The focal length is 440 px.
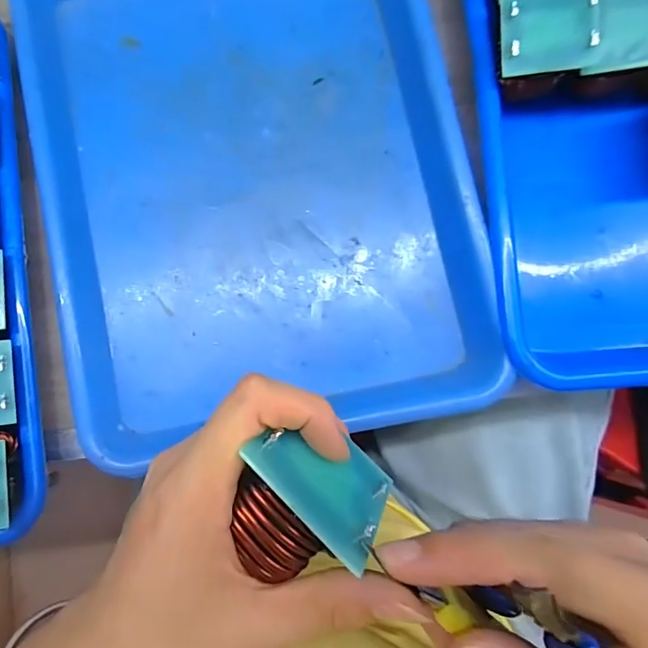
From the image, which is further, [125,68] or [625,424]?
[625,424]

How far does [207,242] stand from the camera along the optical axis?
0.272m

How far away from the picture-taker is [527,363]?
0.253m

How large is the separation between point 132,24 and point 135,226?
0.139 m

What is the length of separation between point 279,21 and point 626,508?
27.89 inches

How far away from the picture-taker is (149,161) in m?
0.270

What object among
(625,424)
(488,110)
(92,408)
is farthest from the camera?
(625,424)

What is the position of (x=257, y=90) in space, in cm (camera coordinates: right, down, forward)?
(-4.6, -15.5, 28.4)

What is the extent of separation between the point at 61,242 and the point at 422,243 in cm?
21.6

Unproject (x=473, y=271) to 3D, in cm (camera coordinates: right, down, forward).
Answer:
(8.0, -3.0, 26.5)

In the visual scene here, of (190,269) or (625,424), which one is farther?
(625,424)

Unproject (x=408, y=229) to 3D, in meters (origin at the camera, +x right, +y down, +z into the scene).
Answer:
(0.049, -0.059, 0.285)

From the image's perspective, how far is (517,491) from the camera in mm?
355

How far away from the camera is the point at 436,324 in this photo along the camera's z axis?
28.0 cm

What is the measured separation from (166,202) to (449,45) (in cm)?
20.7

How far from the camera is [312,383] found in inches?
10.57

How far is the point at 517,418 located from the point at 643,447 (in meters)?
0.272

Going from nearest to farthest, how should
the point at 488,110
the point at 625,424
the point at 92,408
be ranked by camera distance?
1. the point at 92,408
2. the point at 488,110
3. the point at 625,424

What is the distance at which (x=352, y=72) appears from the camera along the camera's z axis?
0.289 metres

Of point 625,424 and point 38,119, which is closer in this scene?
point 38,119

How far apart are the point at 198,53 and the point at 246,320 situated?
0.184 meters

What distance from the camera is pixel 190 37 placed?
0.282 metres

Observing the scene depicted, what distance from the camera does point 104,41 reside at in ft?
0.873
